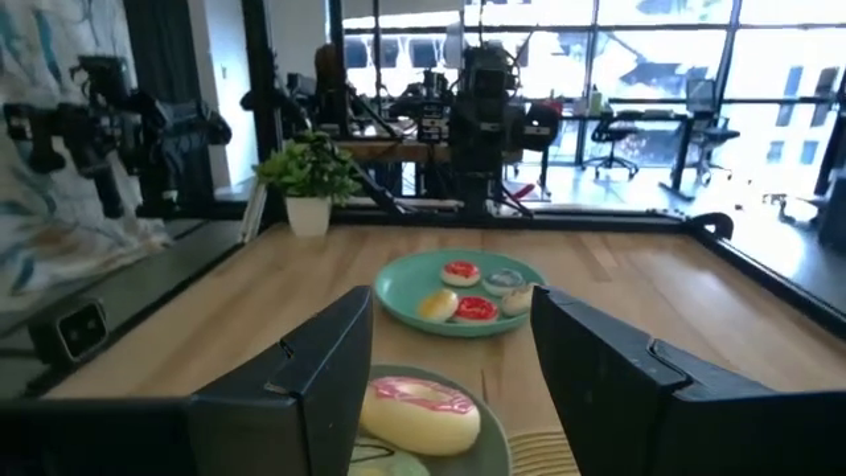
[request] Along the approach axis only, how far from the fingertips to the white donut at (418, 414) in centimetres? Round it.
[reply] 11 cm
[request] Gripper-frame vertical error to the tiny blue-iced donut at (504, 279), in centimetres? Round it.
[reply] 17 cm down
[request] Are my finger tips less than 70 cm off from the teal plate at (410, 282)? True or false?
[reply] true
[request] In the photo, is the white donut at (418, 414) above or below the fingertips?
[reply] below
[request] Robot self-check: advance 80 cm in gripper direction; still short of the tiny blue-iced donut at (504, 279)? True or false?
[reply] false
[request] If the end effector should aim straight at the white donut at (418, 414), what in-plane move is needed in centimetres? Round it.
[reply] 1 cm to the left / 14 cm down
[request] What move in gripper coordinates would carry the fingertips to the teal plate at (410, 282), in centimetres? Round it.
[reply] 2 cm to the left / 19 cm down / 39 cm forward
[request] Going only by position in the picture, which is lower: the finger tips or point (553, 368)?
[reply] point (553, 368)
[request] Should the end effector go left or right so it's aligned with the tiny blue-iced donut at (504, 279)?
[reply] right
